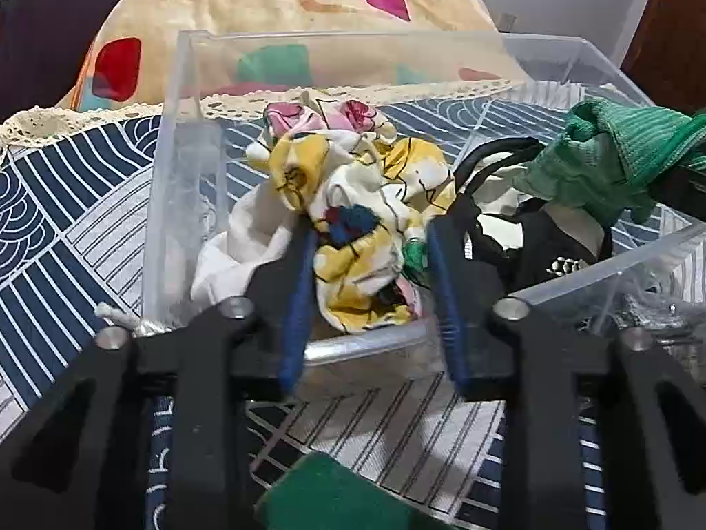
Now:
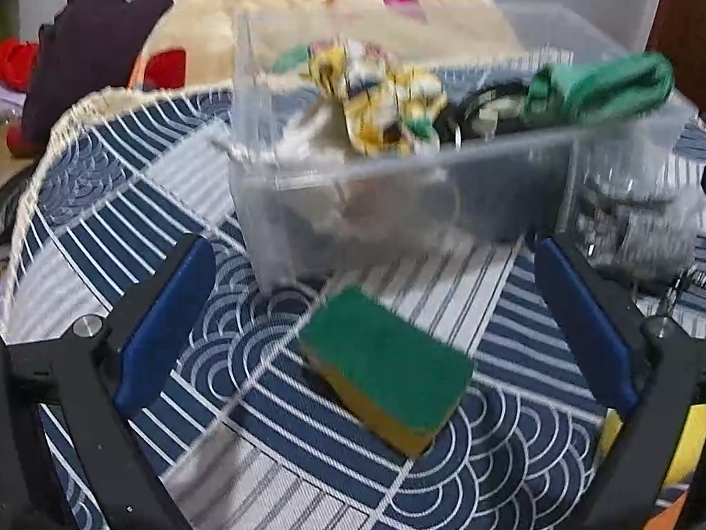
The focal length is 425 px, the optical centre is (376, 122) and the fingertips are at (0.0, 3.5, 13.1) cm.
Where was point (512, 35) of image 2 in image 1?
[509, 52]
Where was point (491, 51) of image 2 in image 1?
[488, 73]
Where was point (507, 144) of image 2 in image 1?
[546, 298]
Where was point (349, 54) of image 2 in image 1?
[331, 154]
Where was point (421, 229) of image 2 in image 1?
[405, 360]
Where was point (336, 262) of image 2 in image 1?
[298, 396]
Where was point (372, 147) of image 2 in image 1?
[353, 321]
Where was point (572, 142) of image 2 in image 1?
[616, 274]
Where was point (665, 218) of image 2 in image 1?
[700, 340]
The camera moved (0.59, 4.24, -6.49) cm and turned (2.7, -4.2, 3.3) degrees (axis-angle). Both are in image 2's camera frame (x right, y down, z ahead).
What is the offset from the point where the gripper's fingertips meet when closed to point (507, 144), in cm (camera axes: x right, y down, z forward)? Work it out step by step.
Same point in image 1: (546, 298)
Lens distortion: too large to triangulate
Estimated depth ≈ 16.8 cm
Right of the camera ≈ 5.4 cm
Down from the camera ≈ 0.9 cm
From the fingertips = (right, down, depth) - fingertips = (5.4, 0.9, 16.8) - (0.0, 3.5, 13.1) = (5.4, -2.6, 3.7) cm
Between the fingers? no
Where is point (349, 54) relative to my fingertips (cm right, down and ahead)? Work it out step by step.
Same point in image 1: (331, 154)
Lens distortion: small
Without the rotation = (331, 154) rotated by (-2.7, 4.2, -3.3) degrees = (365, 176)
Disparity in y = 176 - 54 = 122 px
Pixels from centre = 176 - 122 = 54 px
Depth = (focal length × move down - pixels from centre × move ahead) / disparity = (425 × 4.24 - 54 × (-6.49)) / 122 = (1802 - (-350.46)) / 122 = 2152.46 / 122 = 17.6 cm
Right of the camera = (x - centre x) × depth / focal length = (349 - 376) × 17.6 / 425 = -1.1 cm
Down from the camera = (y - centre y) × depth / focal length = (54 - 122) × 17.6 / 425 = -2.8 cm
From the fingertips = (right, down, depth) - fingertips = (-1.1, -2.8, 17.6) - (0.0, 3.5, 13.1) = (-1.1, -6.3, 4.5) cm
Between the fingers? no
